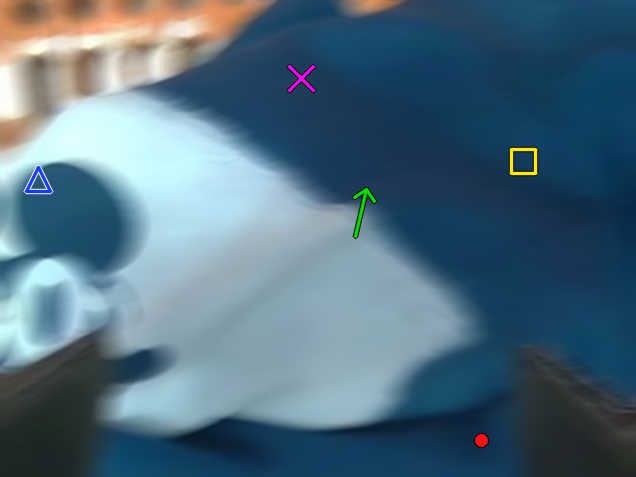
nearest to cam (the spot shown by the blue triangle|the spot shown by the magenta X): the spot shown by the blue triangle
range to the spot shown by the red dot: 0.204 m
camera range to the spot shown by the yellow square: 0.220 m
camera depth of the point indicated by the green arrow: 0.192 m
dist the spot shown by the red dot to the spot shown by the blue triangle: 0.129 m
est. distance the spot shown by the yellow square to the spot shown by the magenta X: 0.067 m
